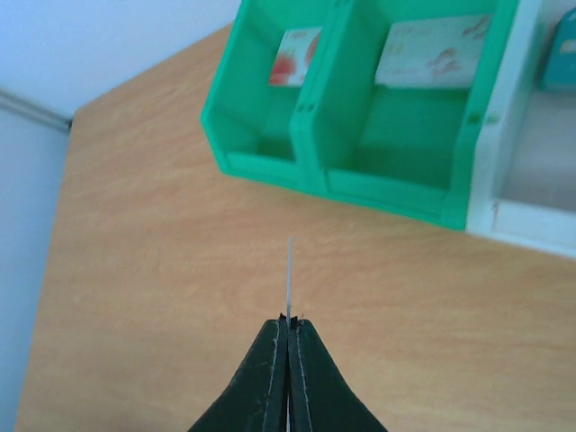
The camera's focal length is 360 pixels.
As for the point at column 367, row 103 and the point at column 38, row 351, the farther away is the point at column 38, row 351.
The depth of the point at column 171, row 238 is 44.1cm.
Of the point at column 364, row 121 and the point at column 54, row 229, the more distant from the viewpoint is the point at column 54, row 229.
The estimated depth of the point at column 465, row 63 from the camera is 26.8cm.
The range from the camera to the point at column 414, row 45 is 29.4cm.
